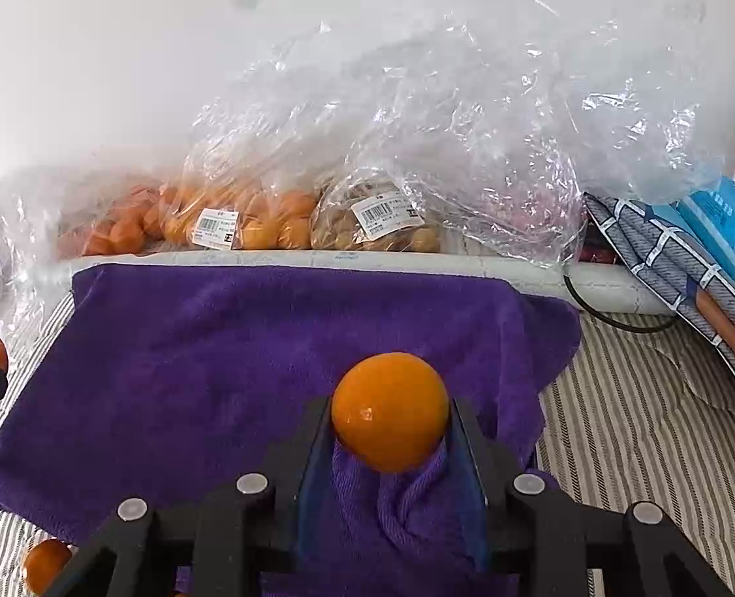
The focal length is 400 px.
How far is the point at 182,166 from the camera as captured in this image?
39.5 centimetres

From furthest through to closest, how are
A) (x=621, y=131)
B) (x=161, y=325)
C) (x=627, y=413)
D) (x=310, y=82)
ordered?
(x=310, y=82) → (x=161, y=325) → (x=627, y=413) → (x=621, y=131)

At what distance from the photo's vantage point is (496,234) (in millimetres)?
269

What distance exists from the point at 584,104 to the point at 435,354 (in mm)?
183

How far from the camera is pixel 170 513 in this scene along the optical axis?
0.071 m

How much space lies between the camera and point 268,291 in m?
0.275

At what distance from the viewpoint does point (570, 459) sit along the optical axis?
0.638ft

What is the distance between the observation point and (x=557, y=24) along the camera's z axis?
0.211m

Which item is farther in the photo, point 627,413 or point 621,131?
point 627,413

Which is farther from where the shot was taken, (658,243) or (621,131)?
(658,243)

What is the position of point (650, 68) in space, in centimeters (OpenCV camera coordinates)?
(17.6, -14.8, 17.6)

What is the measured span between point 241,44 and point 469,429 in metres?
0.400

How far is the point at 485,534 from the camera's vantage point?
6.5 centimetres

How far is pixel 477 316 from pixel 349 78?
0.246 metres

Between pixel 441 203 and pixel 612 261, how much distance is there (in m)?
0.151

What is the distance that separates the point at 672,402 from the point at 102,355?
413 millimetres

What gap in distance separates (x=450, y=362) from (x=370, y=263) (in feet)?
0.295

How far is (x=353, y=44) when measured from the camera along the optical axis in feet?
1.055

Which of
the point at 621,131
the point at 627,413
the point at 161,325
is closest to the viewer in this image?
the point at 621,131

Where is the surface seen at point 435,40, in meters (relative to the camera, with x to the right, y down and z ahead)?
(0.056, -0.227, 0.298)

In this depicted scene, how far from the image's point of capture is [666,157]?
16.0 centimetres

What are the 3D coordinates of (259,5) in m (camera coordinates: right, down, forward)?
(-0.110, -0.286, 0.306)

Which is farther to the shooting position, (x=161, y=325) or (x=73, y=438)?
(x=161, y=325)
